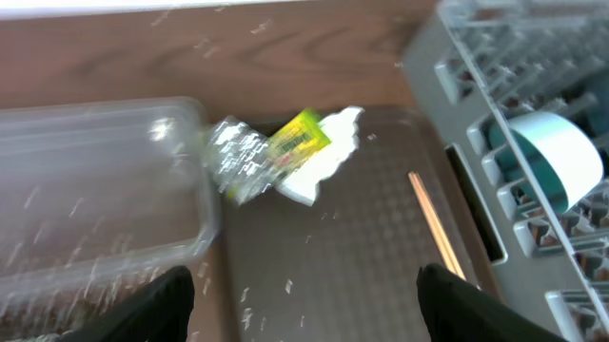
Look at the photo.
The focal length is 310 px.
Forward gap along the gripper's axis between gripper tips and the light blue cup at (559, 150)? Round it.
Around 8 inches forward.

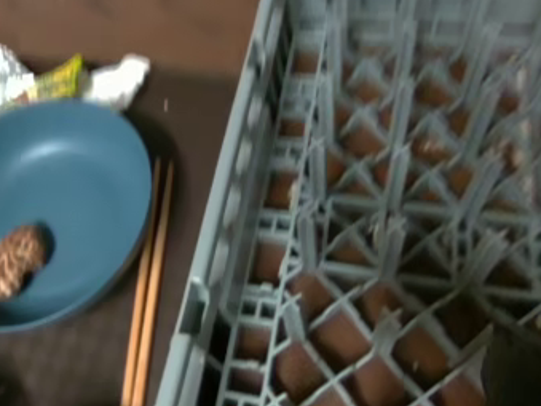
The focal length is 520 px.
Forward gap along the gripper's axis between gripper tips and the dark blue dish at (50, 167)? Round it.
Around 14 inches forward.

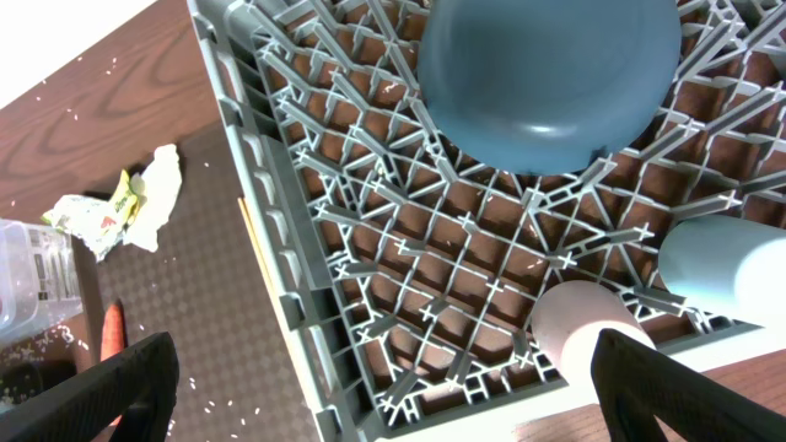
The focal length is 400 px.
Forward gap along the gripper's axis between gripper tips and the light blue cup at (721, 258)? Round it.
Around 6 inches forward.

